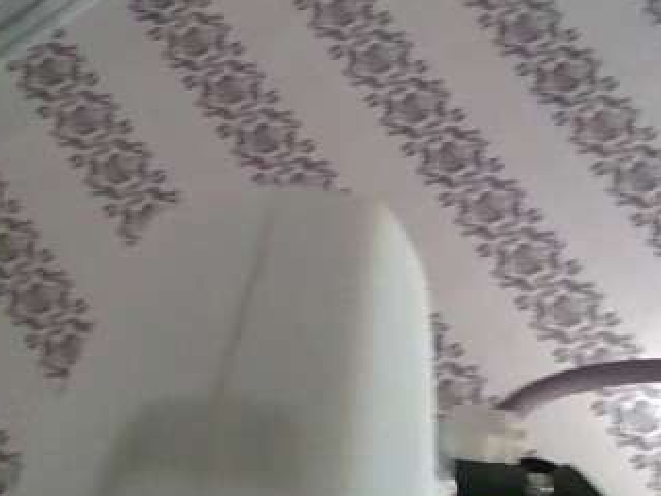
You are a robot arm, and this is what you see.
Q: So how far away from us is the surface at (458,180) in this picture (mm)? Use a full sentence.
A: The surface at (458,180) lies at roughly 785 millimetres from the camera.
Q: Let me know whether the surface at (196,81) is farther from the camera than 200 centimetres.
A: no
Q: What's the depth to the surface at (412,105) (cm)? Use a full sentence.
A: In this image, the depth of the surface at (412,105) is roughly 78.9 centimetres.
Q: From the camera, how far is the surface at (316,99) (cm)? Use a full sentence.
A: The z-distance from the camera to the surface at (316,99) is 78.7 centimetres.
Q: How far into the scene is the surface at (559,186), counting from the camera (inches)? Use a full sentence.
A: The surface at (559,186) lies at roughly 31.0 inches from the camera.
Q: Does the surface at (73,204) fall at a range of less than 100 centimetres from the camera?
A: yes
